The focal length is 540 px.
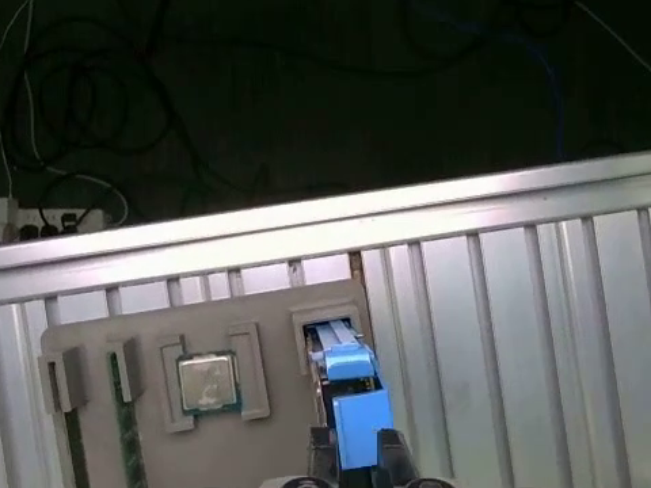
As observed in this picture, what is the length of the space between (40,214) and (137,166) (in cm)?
23.2

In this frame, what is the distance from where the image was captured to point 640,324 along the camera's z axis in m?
0.361

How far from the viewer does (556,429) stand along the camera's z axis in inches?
14.08

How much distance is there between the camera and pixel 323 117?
119.3 cm

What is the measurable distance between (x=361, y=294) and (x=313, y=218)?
5.8 centimetres

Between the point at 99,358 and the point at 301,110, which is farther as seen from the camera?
the point at 301,110

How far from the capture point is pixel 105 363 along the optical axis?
334 millimetres

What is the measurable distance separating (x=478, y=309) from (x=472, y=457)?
98 mm

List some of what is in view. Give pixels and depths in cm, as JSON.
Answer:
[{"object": "disk", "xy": [360, 423], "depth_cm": 18.9}, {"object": "memory stick", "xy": [122, 435], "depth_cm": 31.4}, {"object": "grey fixture plate", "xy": [262, 315], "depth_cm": 34.1}, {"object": "processor chip", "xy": [208, 384], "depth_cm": 32.7}]

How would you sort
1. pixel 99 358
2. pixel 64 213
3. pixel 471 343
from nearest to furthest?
pixel 99 358 < pixel 471 343 < pixel 64 213

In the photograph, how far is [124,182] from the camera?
3.869 ft

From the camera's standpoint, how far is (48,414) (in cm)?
34.4

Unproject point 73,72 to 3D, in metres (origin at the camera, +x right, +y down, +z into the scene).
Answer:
(-0.556, -0.379, 1.181)

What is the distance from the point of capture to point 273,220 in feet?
1.153

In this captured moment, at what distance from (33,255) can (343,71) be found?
3.170ft

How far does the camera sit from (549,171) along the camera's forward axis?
0.358 m

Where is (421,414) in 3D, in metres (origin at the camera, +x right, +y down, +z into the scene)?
(0.063, 0.113, 0.353)

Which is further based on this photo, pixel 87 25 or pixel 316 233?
pixel 87 25
